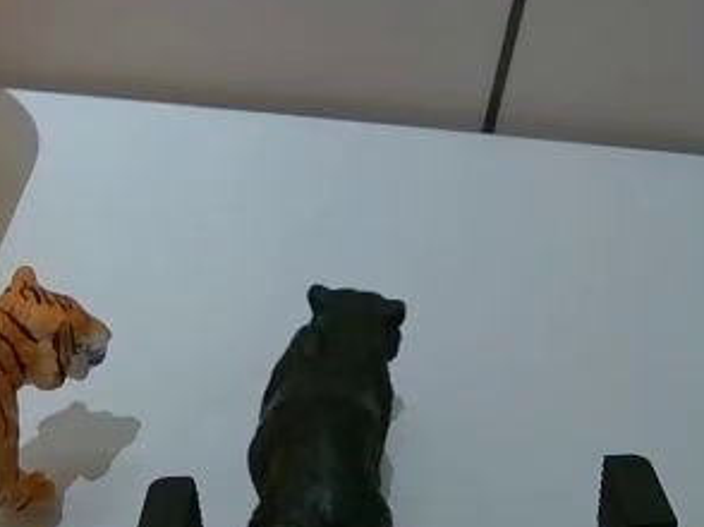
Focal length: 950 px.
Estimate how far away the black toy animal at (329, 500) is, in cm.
16.6
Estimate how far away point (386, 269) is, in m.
0.282
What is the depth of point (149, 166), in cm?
29.9
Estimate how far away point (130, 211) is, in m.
0.283
